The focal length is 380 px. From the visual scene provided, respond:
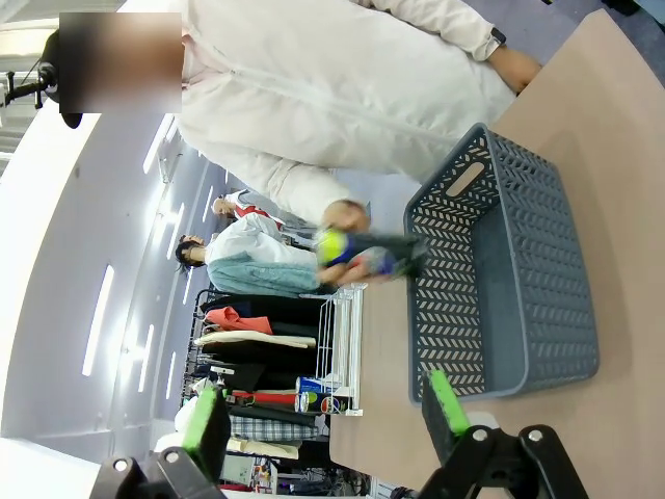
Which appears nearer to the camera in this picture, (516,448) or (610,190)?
(516,448)

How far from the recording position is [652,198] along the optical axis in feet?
0.923

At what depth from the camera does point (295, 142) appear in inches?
24.47

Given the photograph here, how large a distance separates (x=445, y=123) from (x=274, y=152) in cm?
30.5

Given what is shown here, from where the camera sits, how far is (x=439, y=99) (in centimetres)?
58.6

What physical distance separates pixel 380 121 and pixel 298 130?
0.457 feet

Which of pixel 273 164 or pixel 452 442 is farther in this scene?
pixel 273 164

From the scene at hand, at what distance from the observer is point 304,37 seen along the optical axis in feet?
1.709

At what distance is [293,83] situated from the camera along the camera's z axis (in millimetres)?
565

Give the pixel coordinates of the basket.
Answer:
(499, 281)

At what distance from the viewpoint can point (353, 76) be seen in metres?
0.561

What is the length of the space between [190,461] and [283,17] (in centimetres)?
59.9

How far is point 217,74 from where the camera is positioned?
1.838 ft

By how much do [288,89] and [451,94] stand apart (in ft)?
0.902

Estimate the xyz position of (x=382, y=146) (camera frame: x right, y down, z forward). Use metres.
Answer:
(0.099, -0.203, 0.643)

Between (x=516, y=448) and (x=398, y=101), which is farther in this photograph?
(x=398, y=101)

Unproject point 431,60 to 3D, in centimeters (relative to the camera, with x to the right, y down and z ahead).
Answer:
(17.3, -33.1, 55.0)

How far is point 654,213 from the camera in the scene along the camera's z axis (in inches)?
10.95
